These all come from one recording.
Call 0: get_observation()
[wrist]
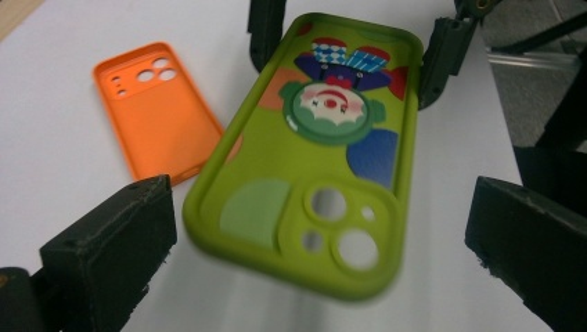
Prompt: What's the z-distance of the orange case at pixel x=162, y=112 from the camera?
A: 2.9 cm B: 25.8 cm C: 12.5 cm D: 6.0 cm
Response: B

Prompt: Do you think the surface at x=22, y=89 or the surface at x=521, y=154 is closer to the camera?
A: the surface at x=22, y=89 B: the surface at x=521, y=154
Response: A

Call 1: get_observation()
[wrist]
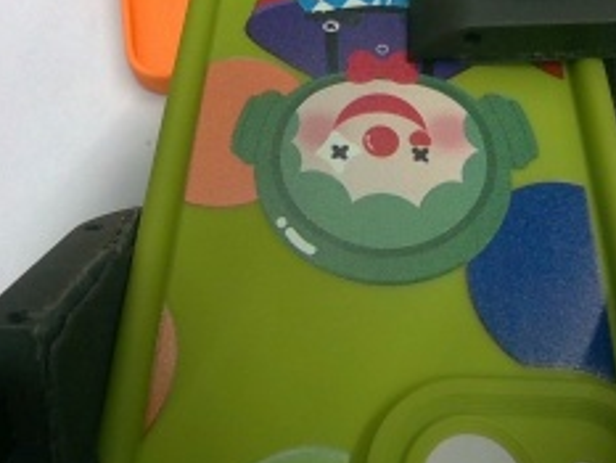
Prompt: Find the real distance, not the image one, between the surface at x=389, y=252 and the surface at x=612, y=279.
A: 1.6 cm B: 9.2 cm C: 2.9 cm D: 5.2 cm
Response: C

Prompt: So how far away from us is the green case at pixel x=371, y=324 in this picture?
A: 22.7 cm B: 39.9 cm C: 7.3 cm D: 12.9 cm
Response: C

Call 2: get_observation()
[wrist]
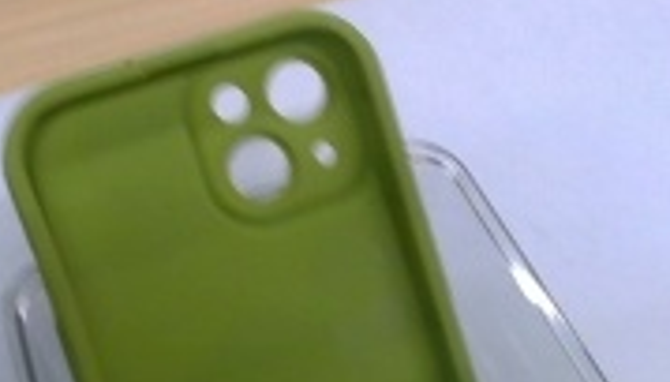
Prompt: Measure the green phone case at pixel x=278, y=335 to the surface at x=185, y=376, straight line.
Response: 2.0 cm

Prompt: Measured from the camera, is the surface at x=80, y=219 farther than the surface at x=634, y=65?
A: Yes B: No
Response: B

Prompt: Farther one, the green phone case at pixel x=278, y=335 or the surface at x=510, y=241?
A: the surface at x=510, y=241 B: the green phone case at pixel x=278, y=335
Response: A

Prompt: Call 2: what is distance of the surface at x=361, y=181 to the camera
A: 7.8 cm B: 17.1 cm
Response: B

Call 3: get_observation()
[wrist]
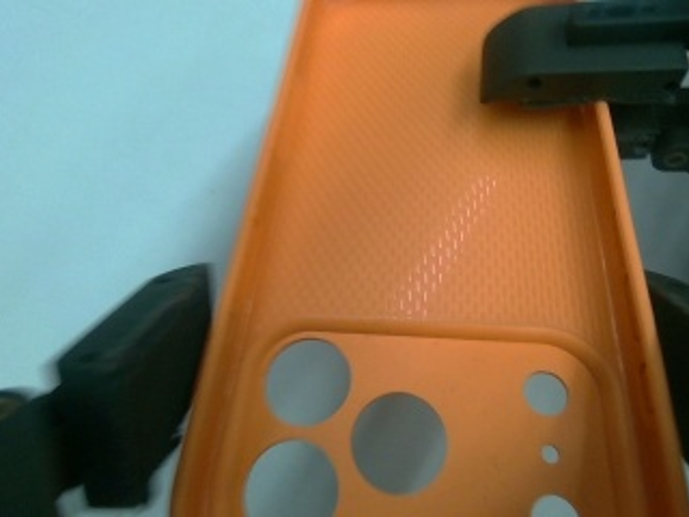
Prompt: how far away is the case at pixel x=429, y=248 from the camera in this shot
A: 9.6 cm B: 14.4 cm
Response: A

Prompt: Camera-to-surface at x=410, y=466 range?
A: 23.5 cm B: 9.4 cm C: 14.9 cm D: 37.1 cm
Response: C

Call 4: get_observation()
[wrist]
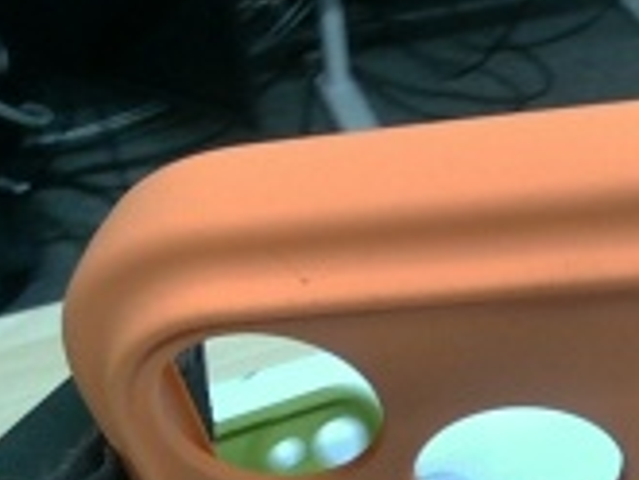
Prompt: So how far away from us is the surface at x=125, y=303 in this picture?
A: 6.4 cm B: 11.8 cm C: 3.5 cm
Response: A

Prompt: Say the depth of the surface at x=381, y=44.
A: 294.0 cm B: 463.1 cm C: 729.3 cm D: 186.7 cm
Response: D

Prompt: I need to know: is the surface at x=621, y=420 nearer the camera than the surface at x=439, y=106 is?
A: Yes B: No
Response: A

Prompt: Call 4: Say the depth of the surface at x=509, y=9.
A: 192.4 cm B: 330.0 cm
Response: A

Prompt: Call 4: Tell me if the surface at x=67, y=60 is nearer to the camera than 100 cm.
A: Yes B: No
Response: B

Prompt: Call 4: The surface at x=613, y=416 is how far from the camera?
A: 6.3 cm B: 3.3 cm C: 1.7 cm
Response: A

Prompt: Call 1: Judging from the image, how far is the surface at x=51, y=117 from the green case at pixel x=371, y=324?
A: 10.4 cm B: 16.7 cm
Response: B

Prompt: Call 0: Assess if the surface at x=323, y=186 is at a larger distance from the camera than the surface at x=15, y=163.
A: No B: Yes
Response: A

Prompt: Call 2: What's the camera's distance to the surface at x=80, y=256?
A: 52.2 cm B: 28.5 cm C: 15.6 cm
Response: C

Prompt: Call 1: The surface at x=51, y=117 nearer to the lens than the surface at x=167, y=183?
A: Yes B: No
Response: B

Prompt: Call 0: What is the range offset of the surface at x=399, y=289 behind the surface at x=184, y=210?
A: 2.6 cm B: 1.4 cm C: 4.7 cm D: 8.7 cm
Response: D

